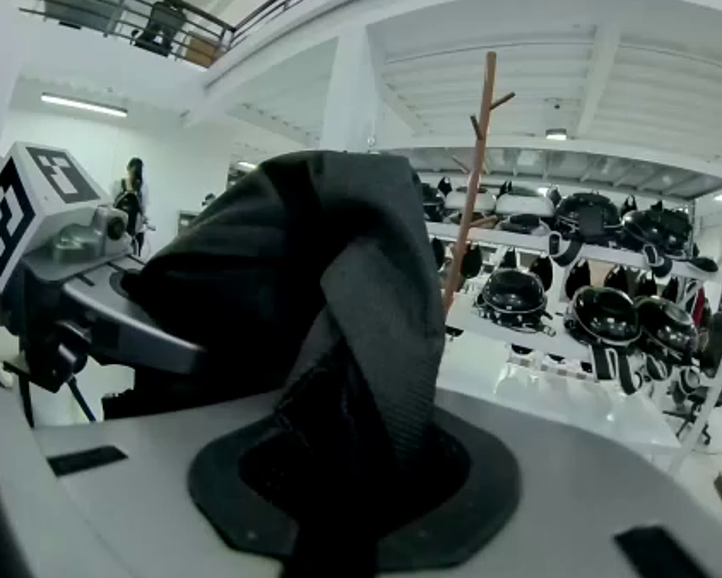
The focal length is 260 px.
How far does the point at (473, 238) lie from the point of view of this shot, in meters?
1.08
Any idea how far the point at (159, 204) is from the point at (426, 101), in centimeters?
408
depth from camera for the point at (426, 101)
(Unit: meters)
2.35
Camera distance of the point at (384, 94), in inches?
89
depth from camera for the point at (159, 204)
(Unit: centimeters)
331
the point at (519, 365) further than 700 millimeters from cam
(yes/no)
yes
